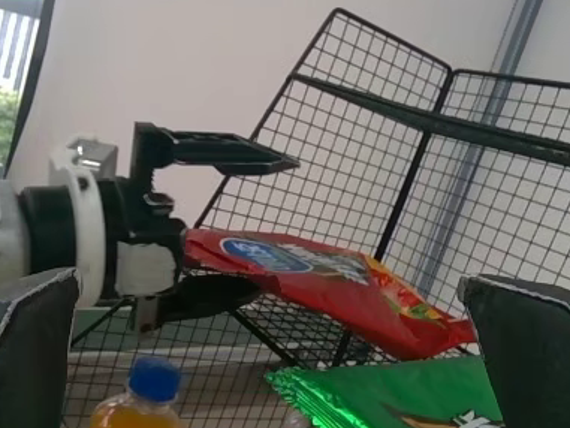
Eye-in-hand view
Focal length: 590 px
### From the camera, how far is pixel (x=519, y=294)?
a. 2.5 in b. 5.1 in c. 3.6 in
c. 3.6 in

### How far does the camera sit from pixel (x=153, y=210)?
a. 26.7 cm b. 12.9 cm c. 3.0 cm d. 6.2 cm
a. 26.7 cm

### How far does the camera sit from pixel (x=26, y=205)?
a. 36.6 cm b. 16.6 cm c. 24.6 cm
c. 24.6 cm

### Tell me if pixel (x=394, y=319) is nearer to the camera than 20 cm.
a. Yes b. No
b. No

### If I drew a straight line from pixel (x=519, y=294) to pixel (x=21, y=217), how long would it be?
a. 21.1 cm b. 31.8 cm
a. 21.1 cm

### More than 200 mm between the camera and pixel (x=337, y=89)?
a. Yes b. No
a. Yes

